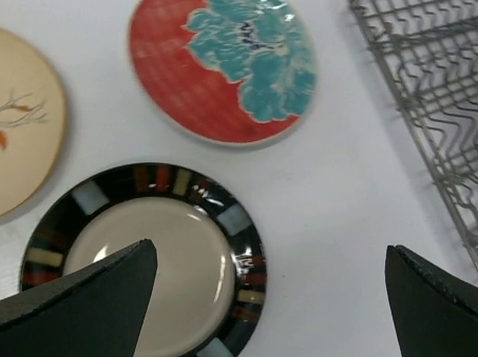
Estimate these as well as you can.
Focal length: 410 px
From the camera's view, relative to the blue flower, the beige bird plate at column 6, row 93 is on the left.
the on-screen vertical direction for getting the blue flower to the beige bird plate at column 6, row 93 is down
